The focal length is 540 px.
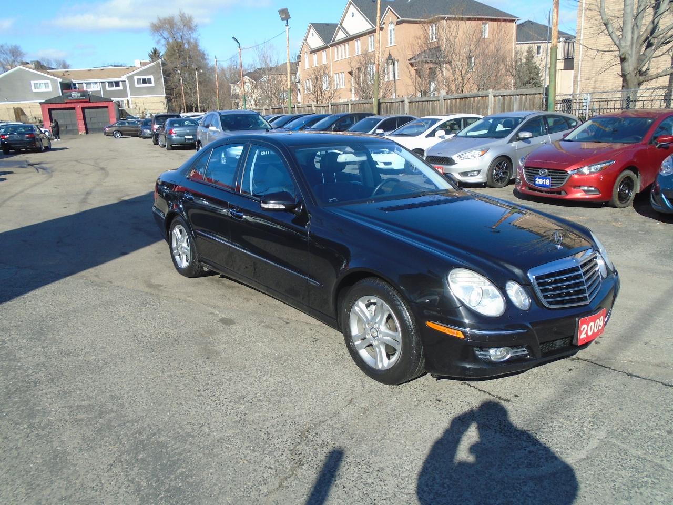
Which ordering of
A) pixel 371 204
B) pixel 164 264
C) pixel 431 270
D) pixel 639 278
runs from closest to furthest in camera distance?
pixel 431 270 → pixel 371 204 → pixel 639 278 → pixel 164 264

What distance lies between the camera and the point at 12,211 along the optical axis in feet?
35.4

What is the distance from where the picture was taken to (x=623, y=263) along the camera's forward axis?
20.6 feet

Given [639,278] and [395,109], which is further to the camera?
[395,109]

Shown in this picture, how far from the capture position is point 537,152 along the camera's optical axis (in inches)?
386

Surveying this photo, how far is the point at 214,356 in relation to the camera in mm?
4113

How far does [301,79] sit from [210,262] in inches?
2588

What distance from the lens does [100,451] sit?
2955 millimetres

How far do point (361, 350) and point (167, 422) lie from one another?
4.36 ft

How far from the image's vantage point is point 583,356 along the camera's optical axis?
3965 mm

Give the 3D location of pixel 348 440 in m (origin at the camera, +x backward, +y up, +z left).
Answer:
(-3.03, -1.06, -0.07)

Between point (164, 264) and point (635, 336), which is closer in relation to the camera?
point (635, 336)

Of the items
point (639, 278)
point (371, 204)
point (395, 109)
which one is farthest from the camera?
point (395, 109)

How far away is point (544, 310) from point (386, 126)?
14196mm

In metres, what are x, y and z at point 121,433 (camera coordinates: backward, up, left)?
(-3.13, -1.05, 1.25)

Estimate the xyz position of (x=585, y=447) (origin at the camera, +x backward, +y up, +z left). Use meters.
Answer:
(-2.90, -1.05, -1.34)

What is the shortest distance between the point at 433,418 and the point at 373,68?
3845 centimetres

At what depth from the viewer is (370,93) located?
3794 centimetres

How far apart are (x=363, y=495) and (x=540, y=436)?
1.11m

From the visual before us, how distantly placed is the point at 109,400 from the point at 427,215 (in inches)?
99.7

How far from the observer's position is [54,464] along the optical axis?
286 centimetres

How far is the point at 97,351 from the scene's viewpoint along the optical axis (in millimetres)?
4254

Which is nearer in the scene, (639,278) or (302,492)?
(302,492)
